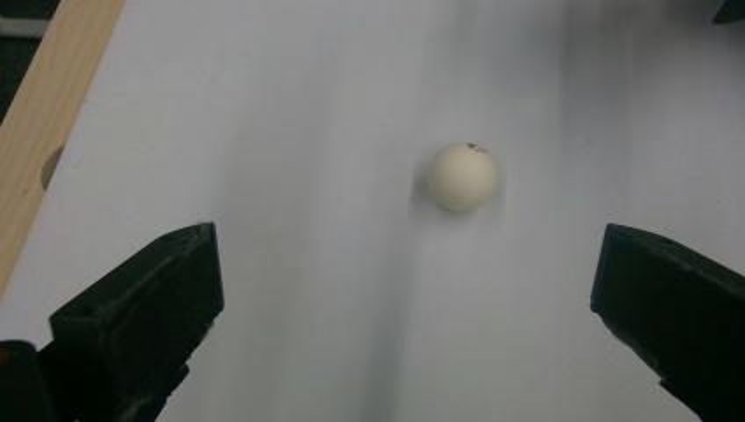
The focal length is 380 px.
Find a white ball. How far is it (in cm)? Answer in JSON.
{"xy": [461, 173], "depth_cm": 20.7}
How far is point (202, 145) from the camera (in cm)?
28.1
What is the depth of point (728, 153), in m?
0.231
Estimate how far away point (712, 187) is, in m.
0.226
